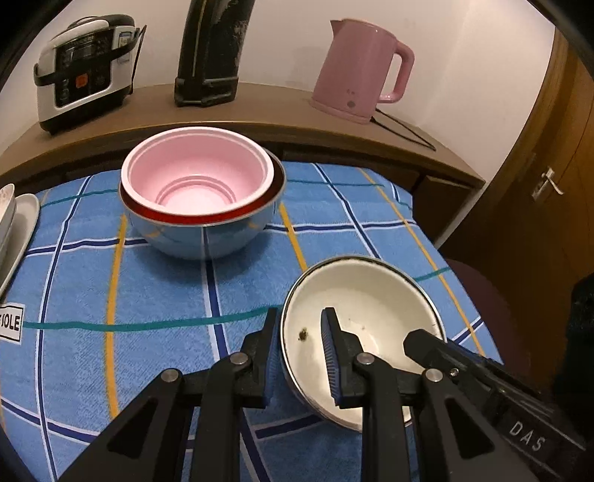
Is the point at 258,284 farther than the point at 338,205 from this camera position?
No

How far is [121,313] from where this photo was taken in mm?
120

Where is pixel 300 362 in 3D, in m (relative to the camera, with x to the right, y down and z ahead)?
(0.002, 0.069, 0.117)

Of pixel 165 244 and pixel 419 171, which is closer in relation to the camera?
pixel 165 244

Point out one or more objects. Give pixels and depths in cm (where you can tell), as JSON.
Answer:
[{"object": "blue checked tablecloth", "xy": [91, 297]}, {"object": "rice cooker", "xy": [84, 69]}, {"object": "light blue bowl", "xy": [199, 241], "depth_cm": 12.4}, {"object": "white enamel bowl", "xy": [371, 308], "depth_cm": 14.9}, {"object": "pink bowl", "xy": [195, 177], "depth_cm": 20.0}, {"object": "black flask", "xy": [210, 54]}]

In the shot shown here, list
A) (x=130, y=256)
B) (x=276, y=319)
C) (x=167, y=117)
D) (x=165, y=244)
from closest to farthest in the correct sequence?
(x=276, y=319), (x=165, y=244), (x=130, y=256), (x=167, y=117)

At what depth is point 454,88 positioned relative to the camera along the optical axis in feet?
1.90

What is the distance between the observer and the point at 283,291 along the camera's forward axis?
168 mm

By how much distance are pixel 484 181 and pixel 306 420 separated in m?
0.83

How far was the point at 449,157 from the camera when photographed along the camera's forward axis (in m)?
0.54

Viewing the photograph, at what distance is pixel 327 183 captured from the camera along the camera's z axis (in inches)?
11.49

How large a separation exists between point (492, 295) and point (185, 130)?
0.74m

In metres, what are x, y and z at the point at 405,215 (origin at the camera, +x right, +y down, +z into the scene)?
(0.149, -0.037, 0.288)

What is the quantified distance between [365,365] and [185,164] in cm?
21.1

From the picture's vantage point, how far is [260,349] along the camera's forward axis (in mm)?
83

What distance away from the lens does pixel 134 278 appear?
0.14 meters

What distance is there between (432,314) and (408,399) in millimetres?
86

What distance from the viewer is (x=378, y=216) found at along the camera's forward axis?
26.9 cm
